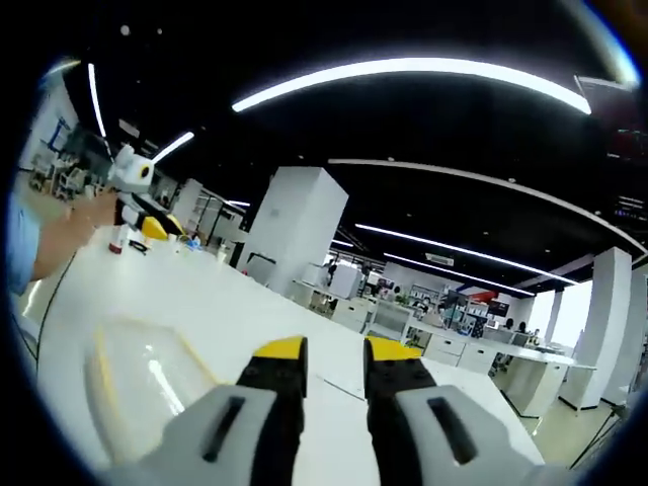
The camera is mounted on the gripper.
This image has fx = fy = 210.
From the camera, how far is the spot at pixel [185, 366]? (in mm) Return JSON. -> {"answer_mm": 253}
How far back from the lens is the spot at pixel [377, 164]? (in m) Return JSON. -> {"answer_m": 2.811}
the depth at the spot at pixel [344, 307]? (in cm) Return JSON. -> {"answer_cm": 249.9}
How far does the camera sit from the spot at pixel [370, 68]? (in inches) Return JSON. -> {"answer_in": 50.6}
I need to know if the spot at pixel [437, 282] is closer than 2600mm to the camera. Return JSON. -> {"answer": false}
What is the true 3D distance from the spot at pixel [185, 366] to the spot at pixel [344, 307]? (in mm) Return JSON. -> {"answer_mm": 2339}
